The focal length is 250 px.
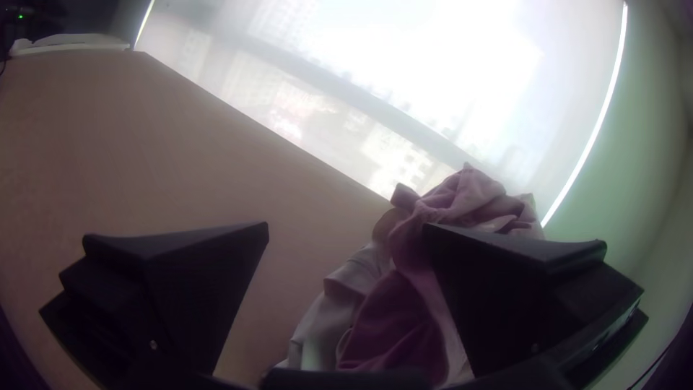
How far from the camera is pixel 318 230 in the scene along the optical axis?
0.343 m

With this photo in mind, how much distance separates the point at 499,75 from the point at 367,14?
40.8 cm

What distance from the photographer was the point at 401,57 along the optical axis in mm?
613

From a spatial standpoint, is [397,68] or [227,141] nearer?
[227,141]

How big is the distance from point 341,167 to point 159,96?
522 millimetres

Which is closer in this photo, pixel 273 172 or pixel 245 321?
pixel 245 321

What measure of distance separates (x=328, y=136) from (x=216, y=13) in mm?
630

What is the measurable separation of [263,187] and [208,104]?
324mm

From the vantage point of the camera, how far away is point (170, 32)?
73.6cm

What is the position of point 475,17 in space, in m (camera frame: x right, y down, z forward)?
(0.360, -0.417, 0.538)

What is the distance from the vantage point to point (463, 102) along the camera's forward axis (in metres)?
0.605

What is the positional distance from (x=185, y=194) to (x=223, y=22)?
73.2 centimetres

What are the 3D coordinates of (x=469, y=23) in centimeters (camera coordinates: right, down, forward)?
(34.0, -39.6, 54.7)

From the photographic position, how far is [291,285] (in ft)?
0.758

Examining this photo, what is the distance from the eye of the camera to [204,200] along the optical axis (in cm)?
26.8

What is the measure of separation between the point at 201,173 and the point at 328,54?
497mm

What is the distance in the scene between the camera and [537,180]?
599mm

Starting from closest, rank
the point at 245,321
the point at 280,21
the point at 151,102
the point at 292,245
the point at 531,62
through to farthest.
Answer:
the point at 245,321
the point at 292,245
the point at 151,102
the point at 531,62
the point at 280,21

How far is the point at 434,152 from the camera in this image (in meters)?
0.653

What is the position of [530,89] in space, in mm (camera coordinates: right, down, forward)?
(528, -219, 549)

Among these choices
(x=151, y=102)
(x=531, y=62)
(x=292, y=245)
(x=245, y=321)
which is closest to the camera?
(x=245, y=321)

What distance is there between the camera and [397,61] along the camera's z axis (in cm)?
61.8

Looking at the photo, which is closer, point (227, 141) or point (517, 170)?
point (227, 141)
